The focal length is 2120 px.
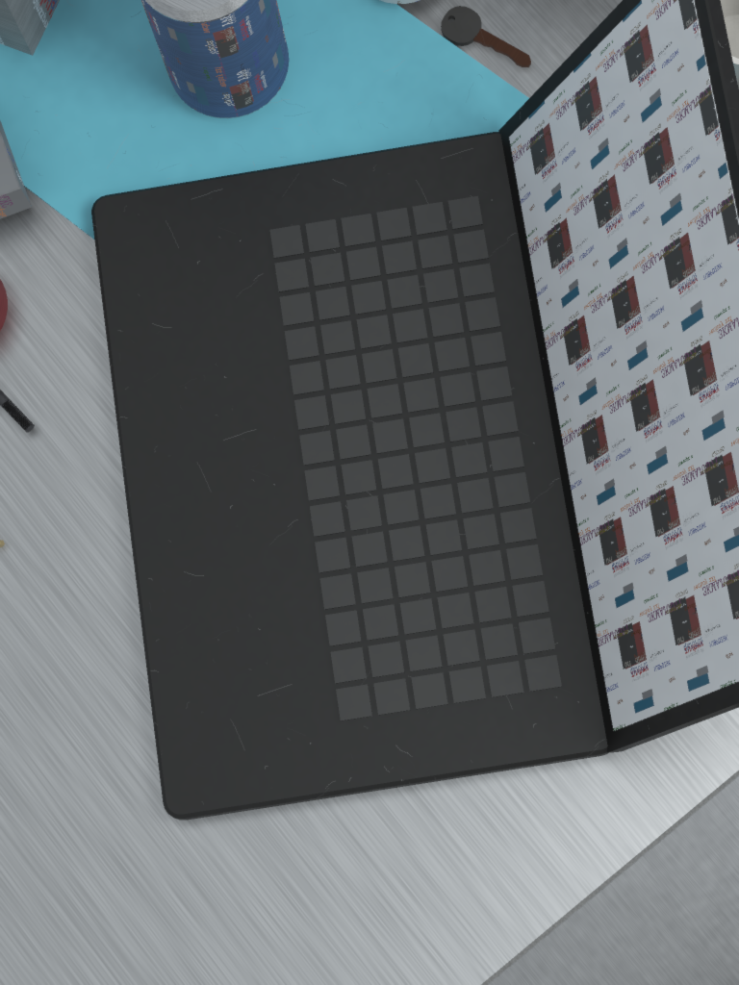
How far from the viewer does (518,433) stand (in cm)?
108.0

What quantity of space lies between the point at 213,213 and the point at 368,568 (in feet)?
0.69

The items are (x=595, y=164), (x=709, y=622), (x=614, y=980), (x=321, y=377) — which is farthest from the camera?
(x=614, y=980)

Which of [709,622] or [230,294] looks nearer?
[709,622]

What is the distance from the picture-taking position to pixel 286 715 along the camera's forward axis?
105.3 cm

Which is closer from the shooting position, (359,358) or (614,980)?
(359,358)

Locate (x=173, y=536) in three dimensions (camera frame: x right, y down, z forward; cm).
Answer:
(-10.0, 2.2, 107.9)

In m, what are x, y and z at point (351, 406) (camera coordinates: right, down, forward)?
(-0.009, -0.044, 1.089)

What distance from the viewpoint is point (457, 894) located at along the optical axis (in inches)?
40.95

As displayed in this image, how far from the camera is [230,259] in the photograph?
1.11 metres

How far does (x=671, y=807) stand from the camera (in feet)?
3.42

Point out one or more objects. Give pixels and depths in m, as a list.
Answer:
- laptop (441,437): 1.082 m
- bolt (15,413): 1.108 m

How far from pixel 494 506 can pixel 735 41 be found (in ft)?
0.95

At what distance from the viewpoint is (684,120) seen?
950 millimetres

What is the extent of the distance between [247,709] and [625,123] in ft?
1.12

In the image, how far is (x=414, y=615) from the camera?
1.06m

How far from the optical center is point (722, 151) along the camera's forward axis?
36.33 inches

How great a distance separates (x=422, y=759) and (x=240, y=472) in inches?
6.87
